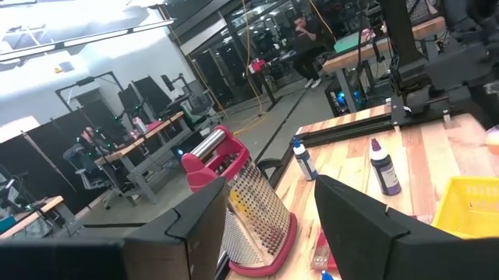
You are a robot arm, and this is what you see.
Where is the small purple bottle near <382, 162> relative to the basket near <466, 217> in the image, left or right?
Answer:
left
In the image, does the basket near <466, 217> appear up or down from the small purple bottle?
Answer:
down
